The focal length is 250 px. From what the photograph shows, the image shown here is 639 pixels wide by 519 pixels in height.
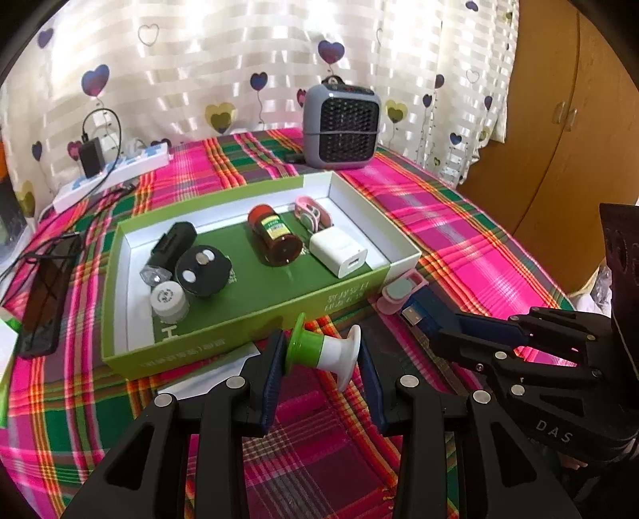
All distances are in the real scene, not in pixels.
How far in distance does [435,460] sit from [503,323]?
11.9cm

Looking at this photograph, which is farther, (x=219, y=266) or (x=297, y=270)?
(x=297, y=270)

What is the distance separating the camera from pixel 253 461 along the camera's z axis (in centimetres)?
10.5

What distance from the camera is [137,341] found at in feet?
0.457

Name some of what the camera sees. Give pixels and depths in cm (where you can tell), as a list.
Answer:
- wooden cupboard (559, 160)
- pink clip (312, 212): 24.2 cm
- black torch (172, 250): 17.7 cm
- brown pill bottle (276, 236): 18.4 cm
- white charger (338, 248): 19.8 cm
- dark phone (44, 296)

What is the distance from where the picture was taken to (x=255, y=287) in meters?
0.187

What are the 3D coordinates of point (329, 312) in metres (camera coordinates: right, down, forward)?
(0.008, 0.030, 0.177)

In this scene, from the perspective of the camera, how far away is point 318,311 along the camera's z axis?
16.7 cm

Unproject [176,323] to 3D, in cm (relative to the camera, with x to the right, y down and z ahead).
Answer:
(-10.4, 3.8, 15.5)

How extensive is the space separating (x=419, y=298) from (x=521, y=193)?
94.2 cm

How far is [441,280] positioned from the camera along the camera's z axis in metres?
0.216

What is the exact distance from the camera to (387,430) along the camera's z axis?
0.064 meters

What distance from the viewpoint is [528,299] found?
0.211 meters

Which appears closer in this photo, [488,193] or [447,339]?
[447,339]

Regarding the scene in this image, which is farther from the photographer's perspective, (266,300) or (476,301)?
(476,301)

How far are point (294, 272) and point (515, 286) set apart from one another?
0.255 metres

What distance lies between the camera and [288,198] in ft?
0.852

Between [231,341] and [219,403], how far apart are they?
0.079 metres
